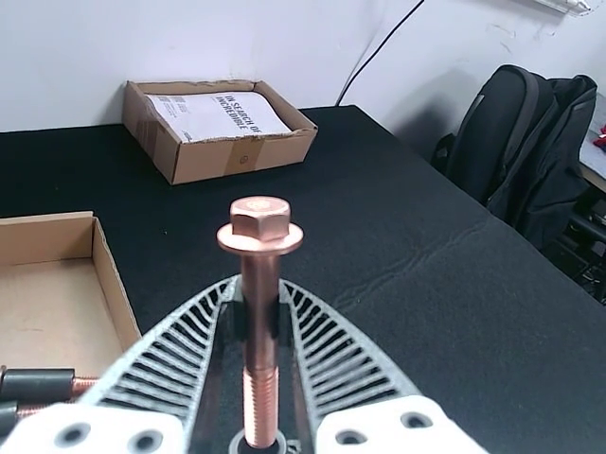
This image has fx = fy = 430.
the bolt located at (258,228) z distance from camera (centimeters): 10.8
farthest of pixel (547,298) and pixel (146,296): pixel (547,298)
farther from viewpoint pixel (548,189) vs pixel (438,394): pixel (548,189)
